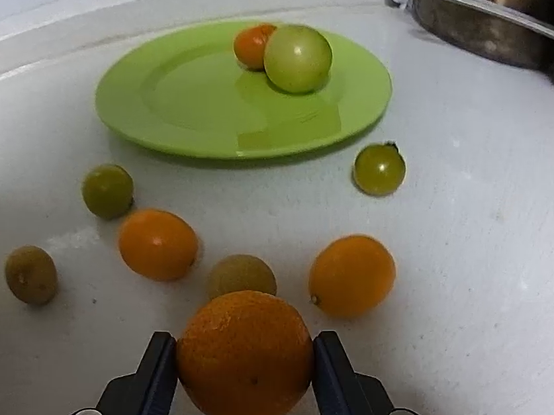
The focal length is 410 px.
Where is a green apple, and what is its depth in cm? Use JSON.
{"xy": [296, 56], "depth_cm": 25.9}
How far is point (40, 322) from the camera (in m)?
0.173
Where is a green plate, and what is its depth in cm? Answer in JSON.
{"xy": [186, 108], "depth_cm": 28.2}
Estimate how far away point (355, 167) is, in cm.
21.7
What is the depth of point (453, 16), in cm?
35.5
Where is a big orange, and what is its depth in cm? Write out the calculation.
Pixel: (244, 359)
Edges: (179, 371), (312, 345)
Size in the image = √((312 − 179)² + (371 − 345)²) = 136 px
Actual size ≈ 3.7 cm
Distance from the camera = focal length × actual size ÷ size in the image = 410 × 3.7 ÷ 136 = 11.2 cm
